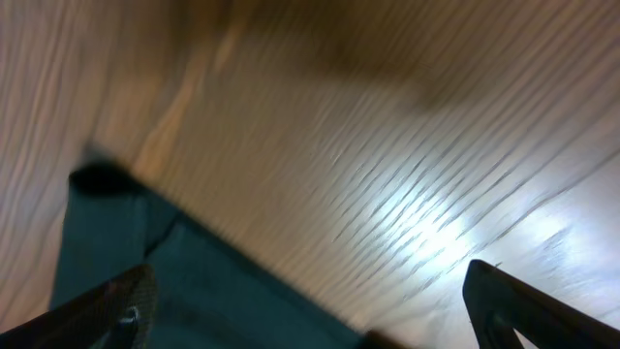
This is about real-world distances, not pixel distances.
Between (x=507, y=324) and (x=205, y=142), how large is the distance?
0.152 meters

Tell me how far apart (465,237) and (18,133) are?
0.903ft

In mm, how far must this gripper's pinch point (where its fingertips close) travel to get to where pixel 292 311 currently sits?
128

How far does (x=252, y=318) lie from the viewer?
22.0cm

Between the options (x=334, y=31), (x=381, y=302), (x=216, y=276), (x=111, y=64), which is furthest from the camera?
(x=216, y=276)

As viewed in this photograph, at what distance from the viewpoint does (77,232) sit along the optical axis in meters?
0.224

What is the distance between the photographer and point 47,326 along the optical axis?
60 mm

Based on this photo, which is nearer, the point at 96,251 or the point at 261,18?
the point at 261,18

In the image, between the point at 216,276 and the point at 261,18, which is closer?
the point at 261,18

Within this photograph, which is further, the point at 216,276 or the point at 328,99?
the point at 216,276

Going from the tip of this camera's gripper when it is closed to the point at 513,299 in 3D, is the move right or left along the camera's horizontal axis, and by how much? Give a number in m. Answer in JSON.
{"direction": "right", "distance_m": 0.048}

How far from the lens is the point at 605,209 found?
0.462ft

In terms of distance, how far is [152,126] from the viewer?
0.176 meters

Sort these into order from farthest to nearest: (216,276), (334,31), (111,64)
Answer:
1. (216,276)
2. (111,64)
3. (334,31)

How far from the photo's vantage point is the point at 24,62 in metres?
0.177

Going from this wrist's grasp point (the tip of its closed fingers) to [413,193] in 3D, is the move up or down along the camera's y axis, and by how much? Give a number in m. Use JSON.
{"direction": "up", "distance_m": 0.025}

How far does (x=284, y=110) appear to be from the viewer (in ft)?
0.511

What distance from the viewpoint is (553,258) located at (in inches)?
6.12

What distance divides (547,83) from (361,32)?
0.258 feet

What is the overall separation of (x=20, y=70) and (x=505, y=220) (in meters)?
0.277

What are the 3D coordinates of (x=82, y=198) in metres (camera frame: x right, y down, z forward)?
(-0.151, 0.017, 0.210)

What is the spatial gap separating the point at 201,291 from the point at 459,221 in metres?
0.174

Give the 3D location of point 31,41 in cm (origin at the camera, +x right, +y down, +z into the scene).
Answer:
(-15.1, -7.2, 17.1)

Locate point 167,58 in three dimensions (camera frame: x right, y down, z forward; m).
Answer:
(-0.071, -0.058, 0.158)

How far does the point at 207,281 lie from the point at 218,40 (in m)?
0.155

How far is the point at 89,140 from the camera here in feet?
0.622

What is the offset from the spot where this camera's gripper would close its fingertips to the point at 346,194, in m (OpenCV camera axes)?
(0.021, -0.024, 0.072)
